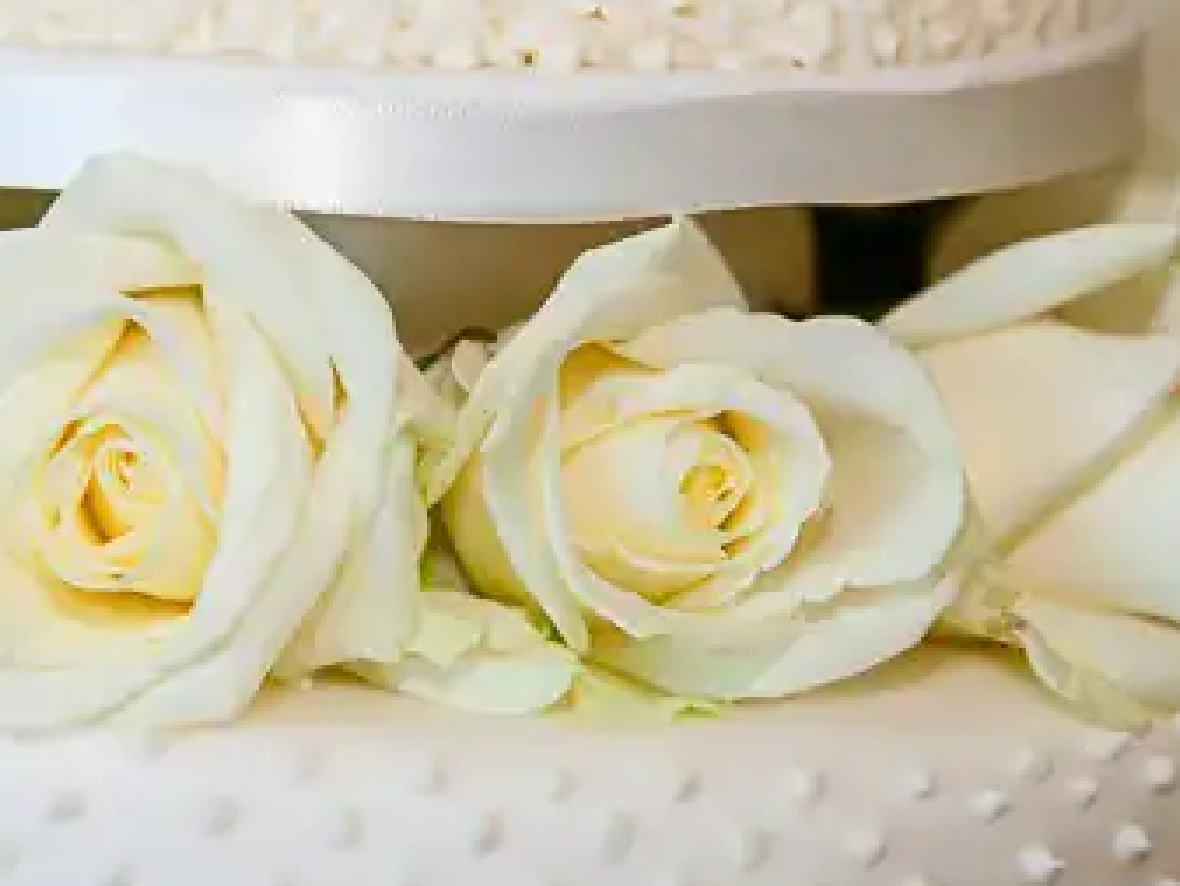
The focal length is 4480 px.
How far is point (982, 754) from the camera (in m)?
0.537
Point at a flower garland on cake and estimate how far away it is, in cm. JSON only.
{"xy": [365, 485], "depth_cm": 51.5}
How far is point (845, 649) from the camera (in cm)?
53.3
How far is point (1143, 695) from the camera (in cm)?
54.7
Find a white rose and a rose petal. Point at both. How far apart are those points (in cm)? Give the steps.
White rose: at (127, 460), depth ≈ 52.5 cm
Rose petal: at (786, 649), depth ≈ 53.2 cm
Offset in the image plane ≈ 8.1 cm
Depth offset = 53.2 - 52.5 = 0.7 cm
Distance = √(offset in the image plane² + depth offset²) = √(8.1² + 0.7²) = 8.1 cm
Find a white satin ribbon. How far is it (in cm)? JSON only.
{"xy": [351, 117], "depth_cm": 52.2}
